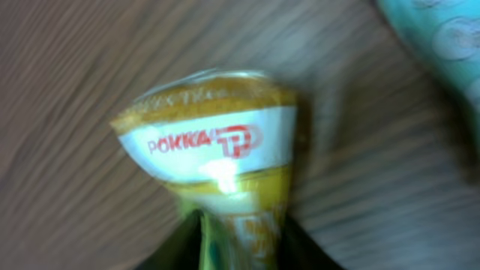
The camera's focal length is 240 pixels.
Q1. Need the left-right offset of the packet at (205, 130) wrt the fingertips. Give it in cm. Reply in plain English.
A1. My estimate is 0.9 cm to the left.

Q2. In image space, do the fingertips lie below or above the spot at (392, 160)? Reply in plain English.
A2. In the shot, the fingertips are below the spot at (392, 160).

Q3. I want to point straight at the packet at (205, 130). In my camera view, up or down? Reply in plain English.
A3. Head up to aim at the packet at (205, 130).

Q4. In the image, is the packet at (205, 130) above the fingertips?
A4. Yes.

